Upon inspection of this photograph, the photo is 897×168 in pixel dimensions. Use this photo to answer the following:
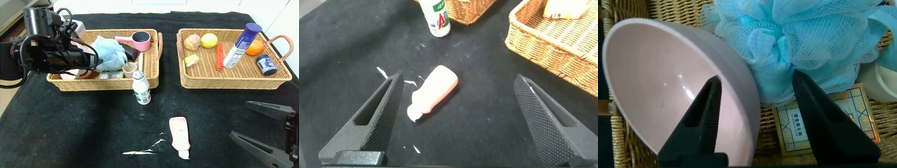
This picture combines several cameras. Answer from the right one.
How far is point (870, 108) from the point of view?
0.520 feet

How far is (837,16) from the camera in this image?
0.10 meters

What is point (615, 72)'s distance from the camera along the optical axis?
0.439ft

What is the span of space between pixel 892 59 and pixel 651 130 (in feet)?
0.78

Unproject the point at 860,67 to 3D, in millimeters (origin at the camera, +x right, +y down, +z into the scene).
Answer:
(117, -17, 159)

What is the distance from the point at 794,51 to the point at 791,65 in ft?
0.05

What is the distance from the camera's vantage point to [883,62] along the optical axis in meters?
0.14

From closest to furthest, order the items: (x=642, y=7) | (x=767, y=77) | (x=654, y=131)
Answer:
1. (x=767, y=77)
2. (x=654, y=131)
3. (x=642, y=7)

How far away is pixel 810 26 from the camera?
0.11 metres

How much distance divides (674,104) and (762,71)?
0.364 feet

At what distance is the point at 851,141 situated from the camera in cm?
6.8

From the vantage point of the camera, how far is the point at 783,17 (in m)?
0.11

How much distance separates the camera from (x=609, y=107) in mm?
156

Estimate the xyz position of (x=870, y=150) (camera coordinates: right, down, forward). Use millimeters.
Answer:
(51, 27, 64)

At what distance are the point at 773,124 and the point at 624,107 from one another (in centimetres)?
15.8

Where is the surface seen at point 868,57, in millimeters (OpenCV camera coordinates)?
(102, -22, 130)

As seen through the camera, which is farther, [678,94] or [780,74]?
[678,94]

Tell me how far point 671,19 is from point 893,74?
0.912ft

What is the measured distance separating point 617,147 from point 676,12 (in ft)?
0.59

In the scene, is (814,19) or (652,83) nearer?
(814,19)

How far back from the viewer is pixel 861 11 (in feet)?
0.34

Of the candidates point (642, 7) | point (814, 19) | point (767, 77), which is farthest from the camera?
point (642, 7)
